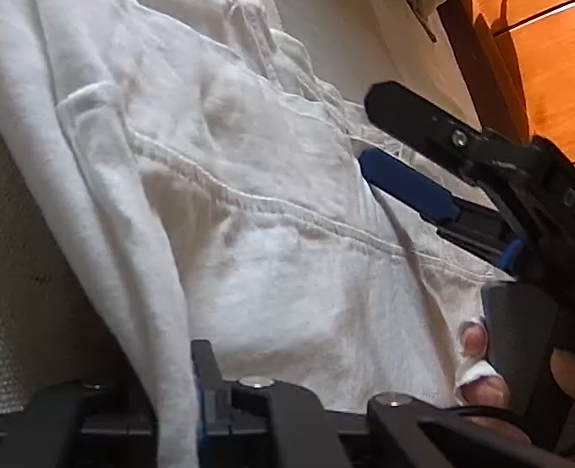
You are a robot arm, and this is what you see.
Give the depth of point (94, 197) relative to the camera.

about 120 mm

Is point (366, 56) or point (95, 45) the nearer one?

point (95, 45)

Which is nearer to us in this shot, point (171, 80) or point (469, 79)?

point (171, 80)

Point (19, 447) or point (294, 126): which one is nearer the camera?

point (19, 447)

